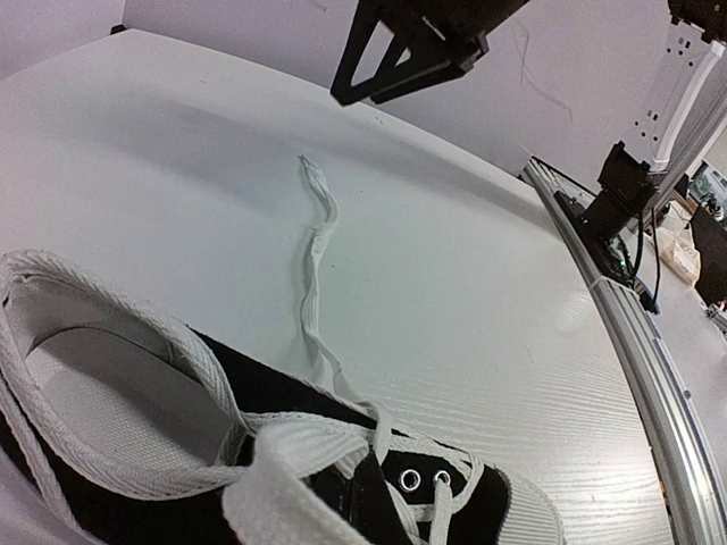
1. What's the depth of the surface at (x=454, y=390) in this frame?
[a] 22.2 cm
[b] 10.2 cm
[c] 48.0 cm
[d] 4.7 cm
[a]
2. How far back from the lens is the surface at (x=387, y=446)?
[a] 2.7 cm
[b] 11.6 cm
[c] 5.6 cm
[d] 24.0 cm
[b]
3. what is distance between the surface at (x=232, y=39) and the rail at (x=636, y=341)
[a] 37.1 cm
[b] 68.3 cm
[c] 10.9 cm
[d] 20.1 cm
[b]
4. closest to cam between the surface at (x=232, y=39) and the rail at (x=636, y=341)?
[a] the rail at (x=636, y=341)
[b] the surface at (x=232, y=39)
[a]
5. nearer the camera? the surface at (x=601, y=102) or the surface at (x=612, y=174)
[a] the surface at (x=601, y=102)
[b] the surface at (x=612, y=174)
[b]
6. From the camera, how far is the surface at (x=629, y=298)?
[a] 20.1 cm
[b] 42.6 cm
[b]
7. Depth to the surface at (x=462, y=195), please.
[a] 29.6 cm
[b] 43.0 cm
[b]
